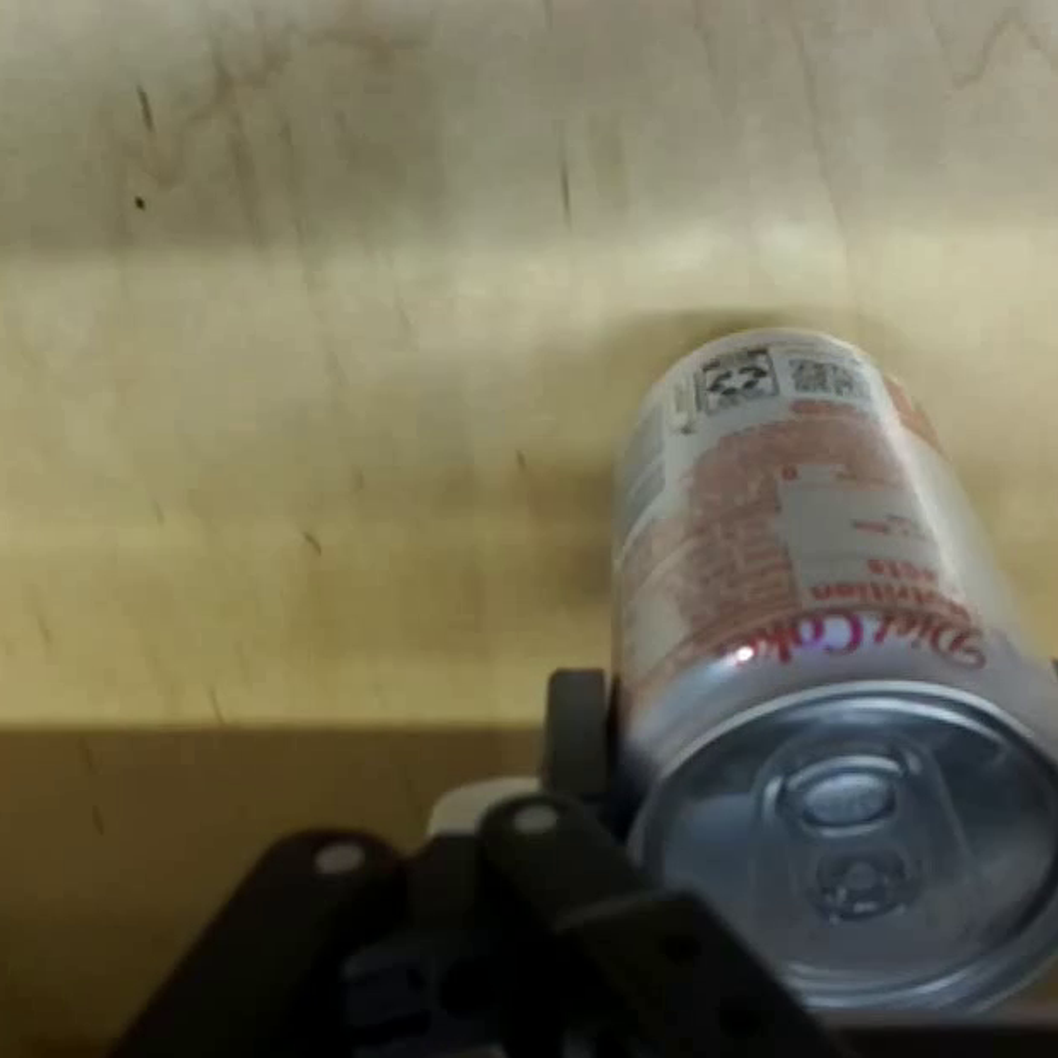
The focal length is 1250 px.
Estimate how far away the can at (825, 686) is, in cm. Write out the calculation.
Actual span: about 5.5 cm
Opposite edges: (623, 792), (1009, 591)
Apparent span = sqrt((1009 - 623)^2 + (792 - 591)^2) = 435 px
Depth = focal length * actual span / apparent span = 1250 * 5.5 / 435 = 15.8 cm
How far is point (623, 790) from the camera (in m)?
0.145
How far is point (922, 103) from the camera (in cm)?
21.1
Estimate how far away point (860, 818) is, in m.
0.145
